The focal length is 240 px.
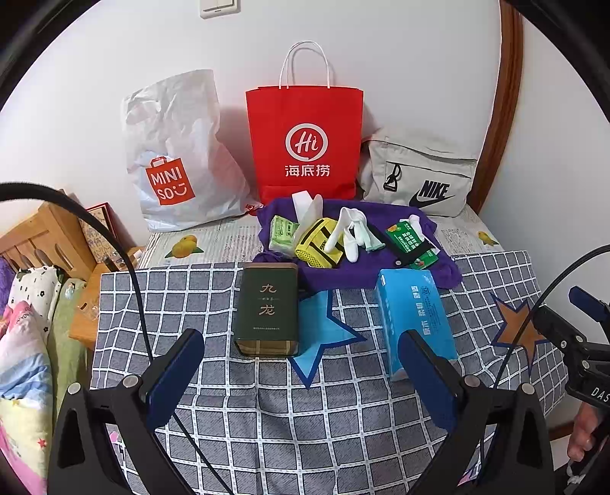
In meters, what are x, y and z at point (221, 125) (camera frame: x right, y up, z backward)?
(-0.191, 0.339, -0.478)

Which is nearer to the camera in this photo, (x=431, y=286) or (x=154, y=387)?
(x=154, y=387)

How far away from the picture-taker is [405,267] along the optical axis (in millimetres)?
405

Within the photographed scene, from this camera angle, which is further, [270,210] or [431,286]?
[270,210]

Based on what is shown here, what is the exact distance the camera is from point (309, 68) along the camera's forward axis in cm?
39.7

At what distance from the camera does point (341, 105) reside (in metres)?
0.37

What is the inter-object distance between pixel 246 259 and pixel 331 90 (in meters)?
0.36

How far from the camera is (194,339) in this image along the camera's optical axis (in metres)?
0.10

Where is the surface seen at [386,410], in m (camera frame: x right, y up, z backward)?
(0.112, -0.187, -0.243)

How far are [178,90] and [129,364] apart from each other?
0.44 meters

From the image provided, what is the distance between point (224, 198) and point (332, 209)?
0.23 m

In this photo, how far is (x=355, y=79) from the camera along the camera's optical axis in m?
0.42

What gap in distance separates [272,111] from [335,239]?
276 millimetres

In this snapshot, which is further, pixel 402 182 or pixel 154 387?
pixel 402 182

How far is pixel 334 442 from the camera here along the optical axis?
0.22 m

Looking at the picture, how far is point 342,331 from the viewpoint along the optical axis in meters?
0.33

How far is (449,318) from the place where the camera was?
0.33m
